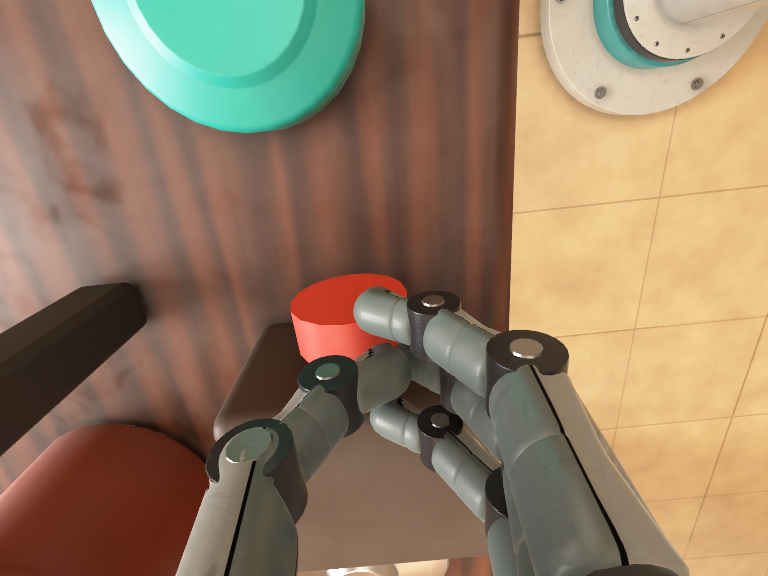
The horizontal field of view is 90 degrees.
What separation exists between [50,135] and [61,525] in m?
0.189

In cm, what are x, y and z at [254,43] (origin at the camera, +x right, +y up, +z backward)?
(-4.7, 8.8, -13.8)

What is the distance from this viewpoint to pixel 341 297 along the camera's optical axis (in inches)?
6.20

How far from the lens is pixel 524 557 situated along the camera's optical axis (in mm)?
61

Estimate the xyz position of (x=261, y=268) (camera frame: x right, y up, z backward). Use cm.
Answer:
(-6.7, 1.1, -21.1)

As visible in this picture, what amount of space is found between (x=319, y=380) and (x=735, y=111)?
1.277 metres

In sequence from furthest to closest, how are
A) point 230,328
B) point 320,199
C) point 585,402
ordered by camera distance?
point 585,402, point 230,328, point 320,199

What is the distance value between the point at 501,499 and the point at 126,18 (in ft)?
0.637

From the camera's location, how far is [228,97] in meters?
0.149

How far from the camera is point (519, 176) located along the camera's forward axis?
976mm

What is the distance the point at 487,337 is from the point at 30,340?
180mm

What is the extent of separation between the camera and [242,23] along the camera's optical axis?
0.136 metres

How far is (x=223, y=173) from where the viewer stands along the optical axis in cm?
19.0

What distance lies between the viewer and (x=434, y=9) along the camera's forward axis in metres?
0.164

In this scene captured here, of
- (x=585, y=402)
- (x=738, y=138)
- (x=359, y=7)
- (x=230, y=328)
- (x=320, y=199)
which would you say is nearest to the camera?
(x=359, y=7)

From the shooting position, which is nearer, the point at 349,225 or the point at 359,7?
the point at 359,7

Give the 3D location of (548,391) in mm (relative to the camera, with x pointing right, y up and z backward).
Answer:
(26, -16, -61)

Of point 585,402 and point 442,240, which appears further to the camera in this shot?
point 585,402

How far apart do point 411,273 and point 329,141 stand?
81 millimetres

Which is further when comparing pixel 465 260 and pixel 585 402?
pixel 585 402

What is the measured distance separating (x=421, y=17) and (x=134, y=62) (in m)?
0.117

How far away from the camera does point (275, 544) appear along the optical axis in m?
0.064

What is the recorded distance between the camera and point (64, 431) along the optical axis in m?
0.255
